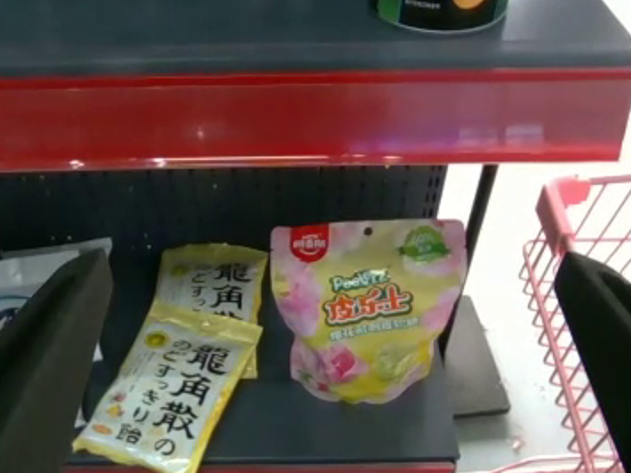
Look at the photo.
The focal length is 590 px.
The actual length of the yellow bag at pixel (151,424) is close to 181 mm.
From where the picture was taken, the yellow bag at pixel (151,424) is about 572 mm away.
